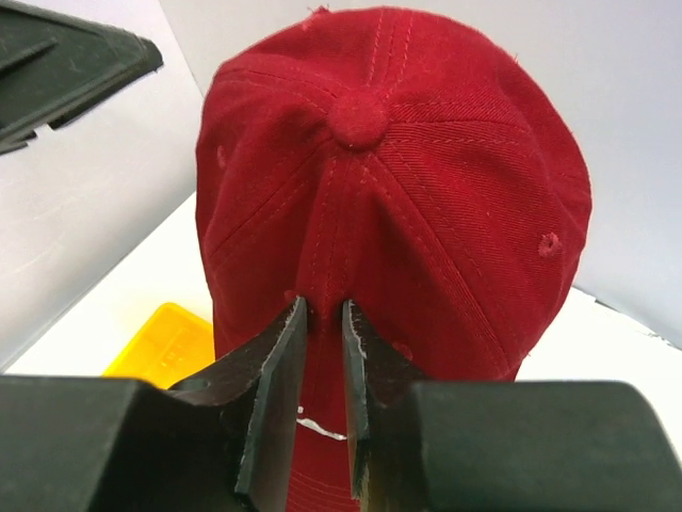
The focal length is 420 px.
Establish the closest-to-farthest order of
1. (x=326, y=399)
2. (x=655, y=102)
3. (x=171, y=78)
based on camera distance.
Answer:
(x=326, y=399)
(x=655, y=102)
(x=171, y=78)

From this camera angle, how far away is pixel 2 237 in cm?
64.1

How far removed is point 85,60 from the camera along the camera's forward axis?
0.187 m

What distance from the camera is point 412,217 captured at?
4.85 inches

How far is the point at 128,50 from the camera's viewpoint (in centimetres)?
19.2

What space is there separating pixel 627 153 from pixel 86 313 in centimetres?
83.6

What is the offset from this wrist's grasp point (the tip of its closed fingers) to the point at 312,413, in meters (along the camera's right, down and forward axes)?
(-0.004, 0.040, 0.006)

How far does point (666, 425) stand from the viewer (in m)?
0.513

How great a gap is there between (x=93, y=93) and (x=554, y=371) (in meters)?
0.599

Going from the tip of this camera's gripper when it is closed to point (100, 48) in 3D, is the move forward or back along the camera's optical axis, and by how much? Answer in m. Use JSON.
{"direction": "forward", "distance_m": 0.038}

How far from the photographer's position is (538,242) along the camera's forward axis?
13.6 centimetres

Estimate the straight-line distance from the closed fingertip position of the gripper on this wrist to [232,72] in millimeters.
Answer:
96

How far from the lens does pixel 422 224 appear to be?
12.4 cm

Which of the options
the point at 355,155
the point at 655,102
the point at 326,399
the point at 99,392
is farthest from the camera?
the point at 655,102

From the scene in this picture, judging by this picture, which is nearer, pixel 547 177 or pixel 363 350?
pixel 363 350

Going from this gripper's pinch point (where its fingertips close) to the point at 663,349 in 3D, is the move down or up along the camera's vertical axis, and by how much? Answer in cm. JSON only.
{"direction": "down", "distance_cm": 10.2}

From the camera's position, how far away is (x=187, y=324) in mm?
636

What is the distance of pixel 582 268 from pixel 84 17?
2.676 feet

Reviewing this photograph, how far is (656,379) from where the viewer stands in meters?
0.545

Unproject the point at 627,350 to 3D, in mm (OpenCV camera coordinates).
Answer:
(395, 121, 570)

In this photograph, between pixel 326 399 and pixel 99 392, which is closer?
pixel 99 392

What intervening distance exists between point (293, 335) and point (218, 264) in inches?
2.25

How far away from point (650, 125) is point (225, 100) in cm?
43.7

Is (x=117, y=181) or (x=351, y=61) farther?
(x=117, y=181)

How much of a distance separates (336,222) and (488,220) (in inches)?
1.85

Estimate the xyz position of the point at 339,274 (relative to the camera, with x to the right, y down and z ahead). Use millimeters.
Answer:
(-1, 4, 133)

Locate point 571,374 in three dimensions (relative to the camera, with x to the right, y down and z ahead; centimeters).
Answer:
(31.3, 15.3, 56.3)
